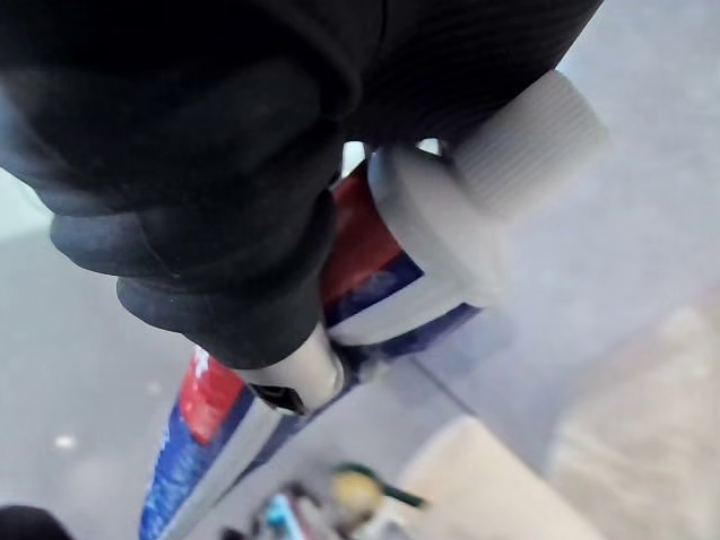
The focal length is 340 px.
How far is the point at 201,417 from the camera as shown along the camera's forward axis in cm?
11.3

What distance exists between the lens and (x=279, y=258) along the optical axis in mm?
60

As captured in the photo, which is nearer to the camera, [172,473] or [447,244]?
[447,244]

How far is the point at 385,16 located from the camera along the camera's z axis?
5.6 cm

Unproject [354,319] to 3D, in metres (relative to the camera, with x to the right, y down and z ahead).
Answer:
(-0.001, 0.014, 0.094)

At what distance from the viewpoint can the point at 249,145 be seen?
0.043 m

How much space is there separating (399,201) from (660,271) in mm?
395

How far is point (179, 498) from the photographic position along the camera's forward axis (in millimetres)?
165

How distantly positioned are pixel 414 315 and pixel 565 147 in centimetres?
5.0

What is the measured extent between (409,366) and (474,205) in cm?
55.8

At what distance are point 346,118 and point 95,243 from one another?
47 mm

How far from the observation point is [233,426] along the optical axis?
110mm

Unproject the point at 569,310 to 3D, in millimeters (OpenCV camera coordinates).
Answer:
(248, 48, 409)

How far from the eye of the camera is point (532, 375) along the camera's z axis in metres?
0.462

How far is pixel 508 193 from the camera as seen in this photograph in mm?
75

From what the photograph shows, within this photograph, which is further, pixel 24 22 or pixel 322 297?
pixel 322 297

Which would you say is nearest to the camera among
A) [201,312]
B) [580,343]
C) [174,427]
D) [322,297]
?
[201,312]

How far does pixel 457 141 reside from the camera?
75 millimetres

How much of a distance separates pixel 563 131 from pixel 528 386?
488mm

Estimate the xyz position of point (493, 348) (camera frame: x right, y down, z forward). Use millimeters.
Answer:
(189, 112, 484)

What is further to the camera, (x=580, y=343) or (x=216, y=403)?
(x=580, y=343)

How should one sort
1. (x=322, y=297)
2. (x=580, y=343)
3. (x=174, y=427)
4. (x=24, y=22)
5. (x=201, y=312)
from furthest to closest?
1. (x=580, y=343)
2. (x=174, y=427)
3. (x=322, y=297)
4. (x=201, y=312)
5. (x=24, y=22)

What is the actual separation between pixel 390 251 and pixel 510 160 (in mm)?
31
